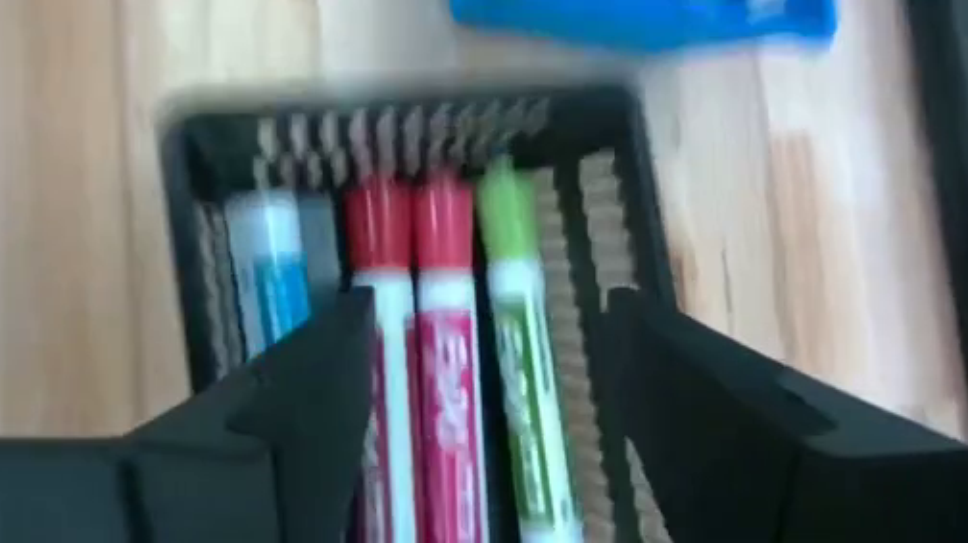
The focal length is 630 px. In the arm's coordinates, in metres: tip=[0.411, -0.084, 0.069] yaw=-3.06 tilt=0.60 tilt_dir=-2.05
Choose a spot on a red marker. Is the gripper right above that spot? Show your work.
Red marker: at (454, 457)
Where the gripper would land: (394, 299)
Error right in the picture ≈ 0.018 m
Error up in the picture ≈ -0.042 m
Picture right, in the arm's axes = (cos(yaw), sin(yaw)) = (cos(-3.06), sin(-3.06)) = (-0.997, -0.082)
Picture up, in the arm's axes = (-sin(yaw), cos(yaw)) = (0.082, -0.997)
Move = error right × picture right + error up × picture up = 0.018 × (-0.997, -0.082) + (-0.042) × (0.082, -0.997) = (-0.021, 0.040) m
New position = tip + move = (0.411, -0.084) + (-0.021, 0.040) = (0.390, -0.044) m
Distance to move = √((-0.021)² + 0.040²) = 0.045 m
Lined up (within 0.02 m)? 0.045 ≥ 0.02, so no
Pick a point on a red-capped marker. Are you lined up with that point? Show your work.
Red-capped marker: at (377, 200)
Where the gripper would land: (394, 299)
Error right in the picture ≈ -0.006 m
Error up in the picture ≈ 0.026 m
Picture right, in the arm's axes = (cos(yaw), sin(yaw)) = (cos(-3.06), sin(-3.06)) = (-0.997, -0.082)
Picture up, in the arm's axes = (-sin(yaw), cos(yaw)) = (0.082, -0.997)
Move = error right × picture right + error up × picture up = -0.006 × (-0.997, -0.082) + 0.026 × (0.082, -0.997) = (0.008, -0.025) m
New position = tip + move = (0.411, -0.084) + (0.008, -0.025) = (0.419, -0.109) m
Distance to move = √(0.008² + (-0.025)²) = 0.026 m
Lined up (within 0.02 m)? 0.026 ≥ 0.02, so no
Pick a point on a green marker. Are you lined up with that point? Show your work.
Green marker: at (548, 511)
Where the gripper would land: (394, 299)
Error right in the picture ≈ 0.046 m
Error up in the picture ≈ -0.059 m
Picture right, in the arm's axes = (cos(yaw), sin(yaw)) = (cos(-3.06), sin(-3.06)) = (-0.997, -0.082)
Picture up, in the arm's axes = (-sin(yaw), cos(yaw)) = (0.082, -0.997)
Move = error right × picture right + error up × picture up = 0.046 × (-0.997, -0.082) + (-0.059) × (0.082, -0.997) = (-0.051, 0.055) m
New position = tip + move = (0.411, -0.084) + (-0.051, 0.055) = (0.360, -0.029) m
Distance to move = √((-0.051)² + 0.055²) = 0.075 m
Lined up (within 0.02 m)? 0.075 ≥ 0.02, so no
